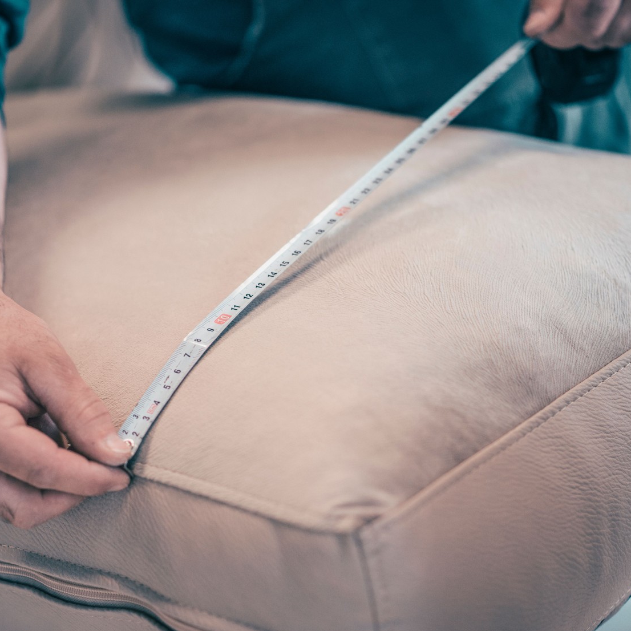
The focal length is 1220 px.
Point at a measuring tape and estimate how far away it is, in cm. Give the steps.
Position in the image: (302, 245)
Edges: (118, 433), (529, 39)
Size in pixels = √((529 − 118)² + (433 − 39)²) = 569 px
Real size ≈ 34.0 cm
Distance from the camera = focal length × real size / size in pixels = 1220 × 34.0 / 569 = 72.9 cm
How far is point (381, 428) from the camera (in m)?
0.608
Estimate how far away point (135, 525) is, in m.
0.648
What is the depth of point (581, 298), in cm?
70.1
